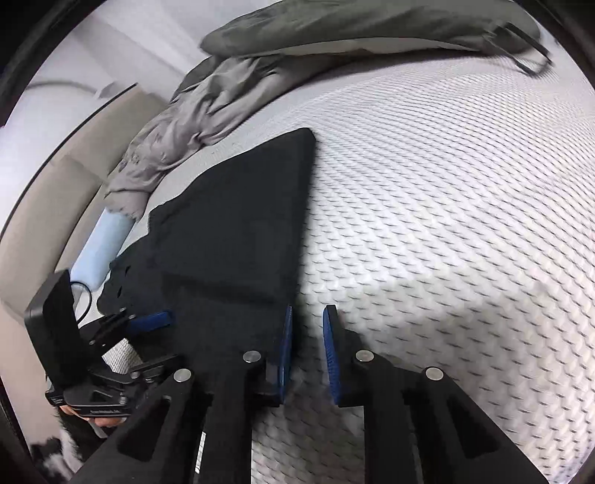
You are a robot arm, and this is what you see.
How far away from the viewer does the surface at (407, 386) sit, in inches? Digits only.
2.6
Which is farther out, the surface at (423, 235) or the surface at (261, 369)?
surface at (423, 235)
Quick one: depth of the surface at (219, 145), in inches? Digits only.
20.5
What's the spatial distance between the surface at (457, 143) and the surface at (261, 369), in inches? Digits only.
8.0
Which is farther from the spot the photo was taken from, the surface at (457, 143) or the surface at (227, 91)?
surface at (227, 91)
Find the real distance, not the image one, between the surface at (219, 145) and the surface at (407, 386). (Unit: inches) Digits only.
24.2
